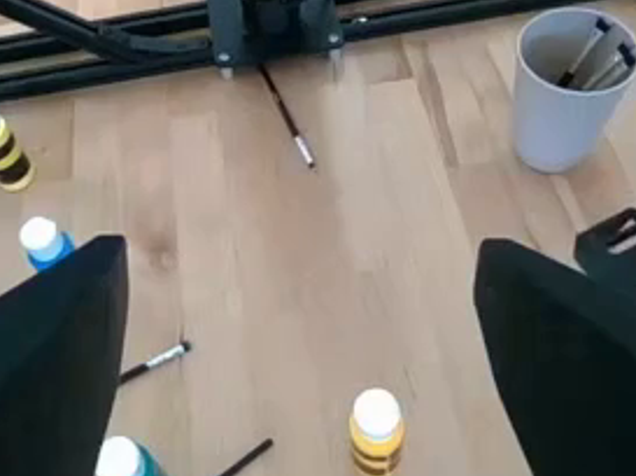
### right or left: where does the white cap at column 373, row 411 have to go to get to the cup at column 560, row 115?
right

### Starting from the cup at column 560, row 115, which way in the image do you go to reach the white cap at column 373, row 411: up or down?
down

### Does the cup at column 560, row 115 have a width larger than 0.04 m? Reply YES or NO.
YES

